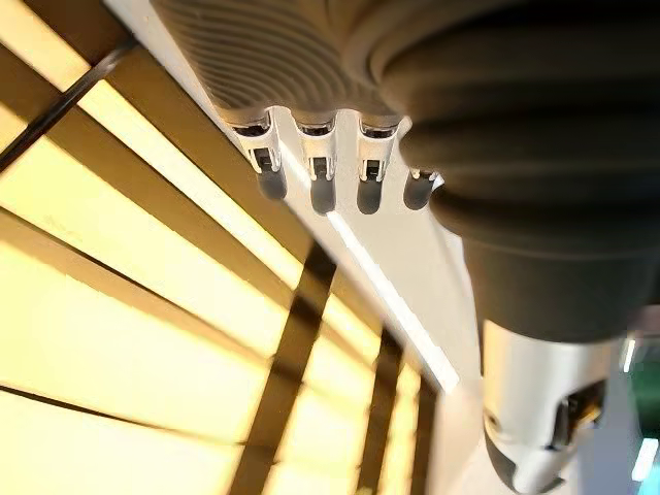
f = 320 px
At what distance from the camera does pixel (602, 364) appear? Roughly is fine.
80 millimetres.
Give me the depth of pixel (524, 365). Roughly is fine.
85 millimetres.
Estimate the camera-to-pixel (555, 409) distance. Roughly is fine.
89 millimetres.
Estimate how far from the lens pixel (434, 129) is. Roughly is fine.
63 millimetres.
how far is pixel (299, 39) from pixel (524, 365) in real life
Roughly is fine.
94 millimetres.
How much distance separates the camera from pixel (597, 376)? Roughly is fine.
82 millimetres.
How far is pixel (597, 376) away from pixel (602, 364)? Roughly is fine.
4 millimetres.
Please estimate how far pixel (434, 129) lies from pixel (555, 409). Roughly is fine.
82 millimetres.
